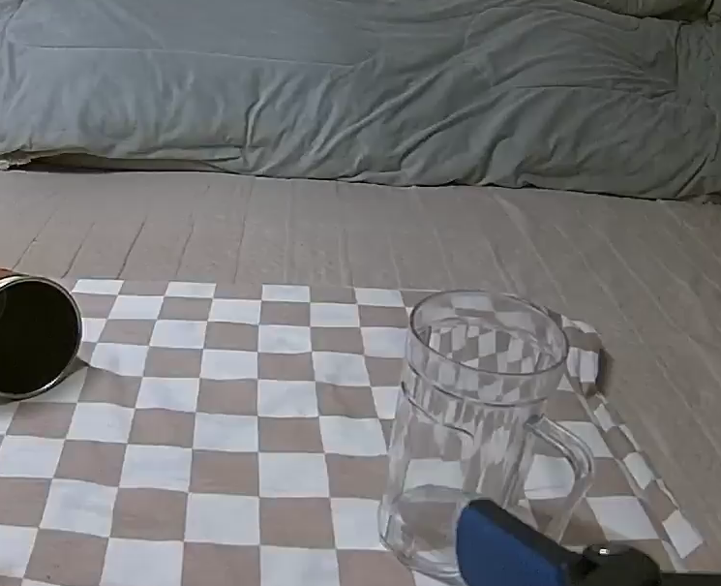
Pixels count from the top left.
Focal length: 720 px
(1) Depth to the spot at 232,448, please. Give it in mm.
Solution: About 416 mm from the camera.
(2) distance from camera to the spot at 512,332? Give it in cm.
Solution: Maybe 34.5 cm.
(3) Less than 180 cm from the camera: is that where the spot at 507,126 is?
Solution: yes
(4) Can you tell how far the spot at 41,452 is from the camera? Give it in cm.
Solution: The spot at 41,452 sits about 38.4 cm away.
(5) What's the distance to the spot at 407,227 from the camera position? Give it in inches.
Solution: 38.5 in from the camera.
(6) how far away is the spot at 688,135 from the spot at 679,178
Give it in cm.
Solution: Straight line: 8.9 cm.
